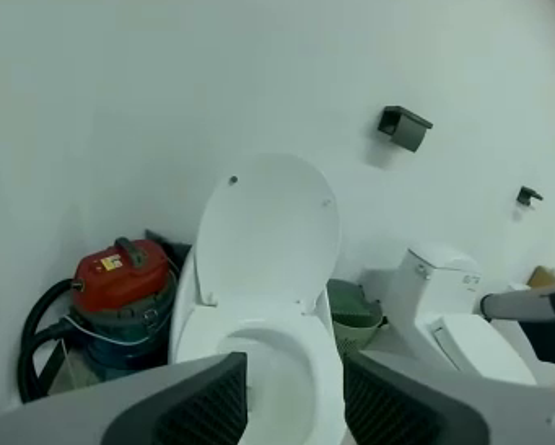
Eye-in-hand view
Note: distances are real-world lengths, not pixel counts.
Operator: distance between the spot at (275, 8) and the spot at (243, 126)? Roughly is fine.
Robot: ~0.44 metres.
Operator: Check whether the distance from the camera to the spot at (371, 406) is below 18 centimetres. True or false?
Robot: True.
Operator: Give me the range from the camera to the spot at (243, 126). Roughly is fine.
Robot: ~0.85 metres.
